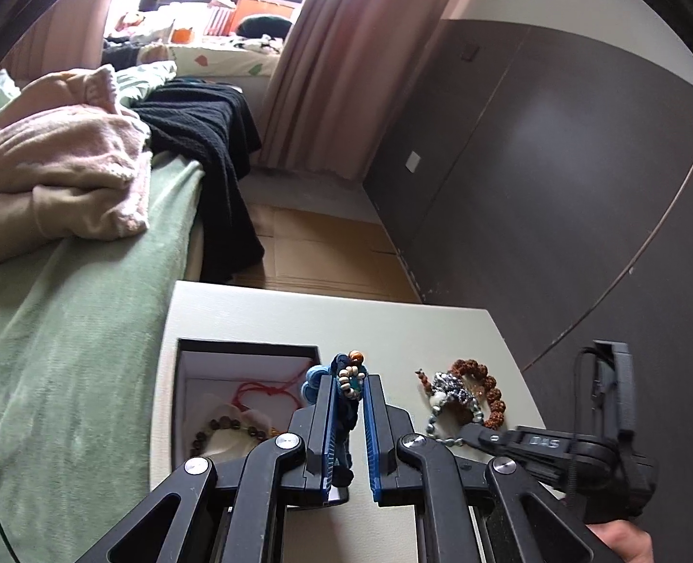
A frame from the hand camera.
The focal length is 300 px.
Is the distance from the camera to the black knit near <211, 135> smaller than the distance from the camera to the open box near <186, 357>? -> No.
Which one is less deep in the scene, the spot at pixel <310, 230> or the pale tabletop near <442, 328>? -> The pale tabletop near <442, 328>.
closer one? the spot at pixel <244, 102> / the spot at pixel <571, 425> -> The spot at pixel <571, 425>.
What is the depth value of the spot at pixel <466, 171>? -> 958 millimetres.
